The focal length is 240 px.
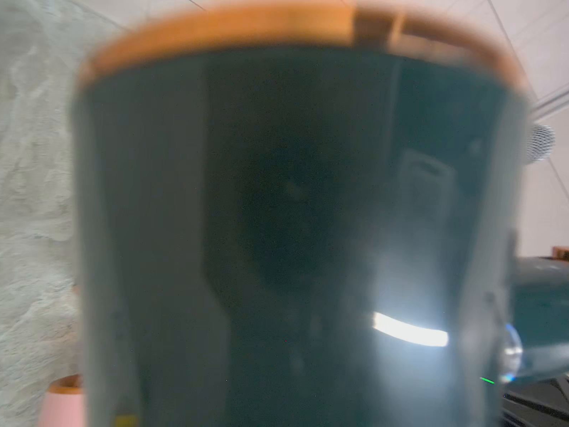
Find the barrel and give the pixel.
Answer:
[291,221]

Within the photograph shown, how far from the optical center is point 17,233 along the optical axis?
0.22m

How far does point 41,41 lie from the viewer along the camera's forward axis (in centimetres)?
28.6

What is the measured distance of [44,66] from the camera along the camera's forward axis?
278 millimetres

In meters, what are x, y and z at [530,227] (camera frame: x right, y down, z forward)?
(0.646, 0.035, 0.608)

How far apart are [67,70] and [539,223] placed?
974 millimetres

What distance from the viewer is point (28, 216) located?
0.23m

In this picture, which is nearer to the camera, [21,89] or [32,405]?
[32,405]

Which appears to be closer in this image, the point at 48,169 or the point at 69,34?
the point at 48,169

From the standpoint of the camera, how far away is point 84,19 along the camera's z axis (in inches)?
12.75

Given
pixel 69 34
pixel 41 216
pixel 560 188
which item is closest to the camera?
pixel 41 216

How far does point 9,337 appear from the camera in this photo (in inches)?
7.56

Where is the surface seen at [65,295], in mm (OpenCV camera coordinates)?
(-199, 70, 219)

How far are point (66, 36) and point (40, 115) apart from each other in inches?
4.45

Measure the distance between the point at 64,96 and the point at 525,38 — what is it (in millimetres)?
786

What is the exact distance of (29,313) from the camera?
203mm

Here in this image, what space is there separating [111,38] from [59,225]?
25.2 centimetres

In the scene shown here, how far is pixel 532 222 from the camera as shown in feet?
1.99
